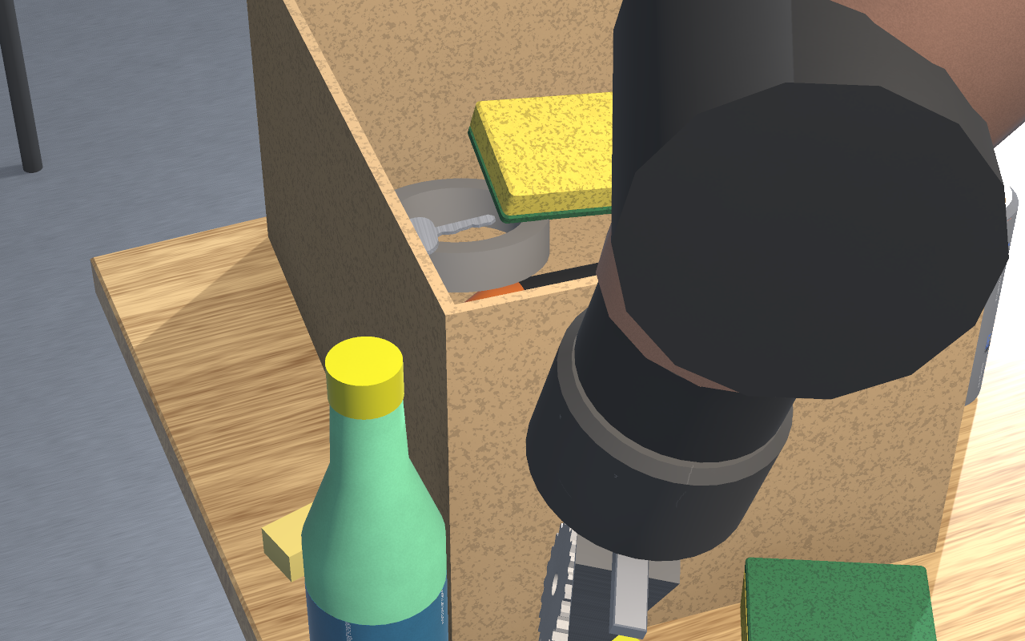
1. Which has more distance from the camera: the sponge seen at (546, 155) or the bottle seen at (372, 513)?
The sponge.
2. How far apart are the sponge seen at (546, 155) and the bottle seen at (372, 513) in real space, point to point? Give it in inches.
14.3 in or so.
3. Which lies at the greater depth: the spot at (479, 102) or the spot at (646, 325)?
The spot at (479, 102), it's more distant.
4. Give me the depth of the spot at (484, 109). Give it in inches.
It's roughly 42.6 in from the lens.
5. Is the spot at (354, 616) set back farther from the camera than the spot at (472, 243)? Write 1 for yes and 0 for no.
0
